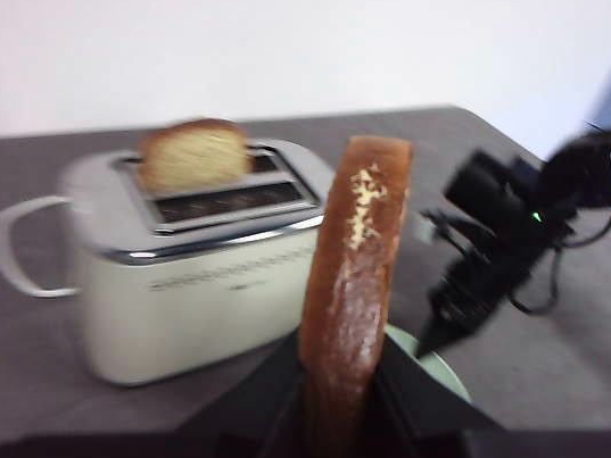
Of the surface at <34, 338> and the bread at <354, 264>, the lower depth value goes to the bread at <354, 264>.
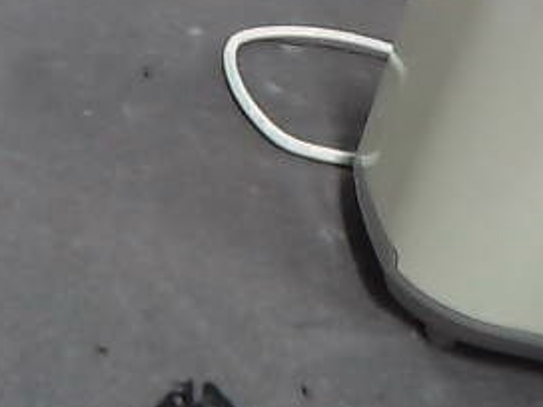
Of the surface at <60, 374> and the surface at <382, 210>, the lower depth value goes to the surface at <60, 374>.
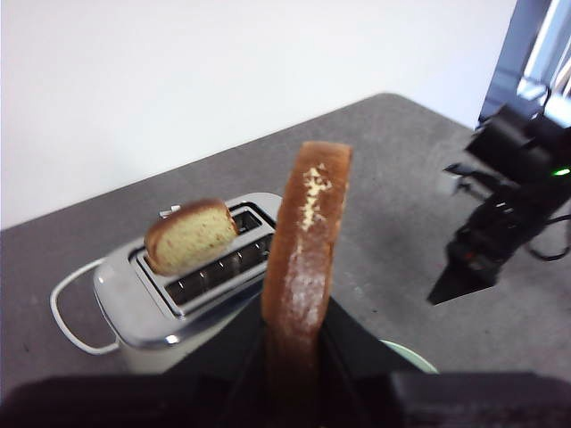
Of the bread at <308, 251> and the surface at <302, 21>, the lower depth value goes to the bread at <308, 251>.
